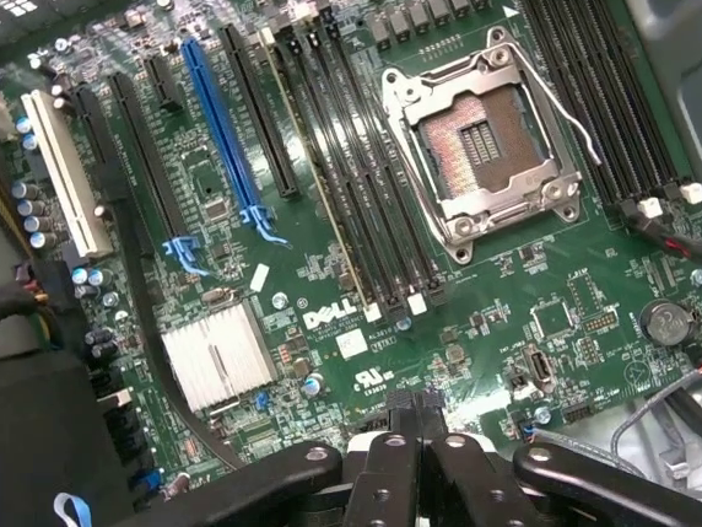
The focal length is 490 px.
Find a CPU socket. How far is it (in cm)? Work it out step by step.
Position in the image: (486, 159)
Endpoints: (452, 63), (513, 222)
Size in the image = sqrt((513 - 452)**2 + (222 - 63)**2) = 170 px
Actual size ~ 8.4 cm
Distance from the camera = focal length * actual size / size in the image = 490 * 8.4 / 170 = 24.2 cm
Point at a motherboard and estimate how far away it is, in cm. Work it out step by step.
Position in the image: (325, 188)
Endpoints: (85, 312), (656, 86)
Size in the image = sqrt((656 - 85)**2 + (312 - 86)**2) = 614 px
Actual size ~ 31.1 cm
Distance from the camera = focal length * actual size / size in the image = 490 * 31.1 / 614 = 24.8 cm
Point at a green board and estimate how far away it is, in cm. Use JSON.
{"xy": [562, 288], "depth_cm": 23.7}
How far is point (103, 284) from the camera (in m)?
0.245
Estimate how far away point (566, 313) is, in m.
0.237
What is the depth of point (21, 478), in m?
0.174
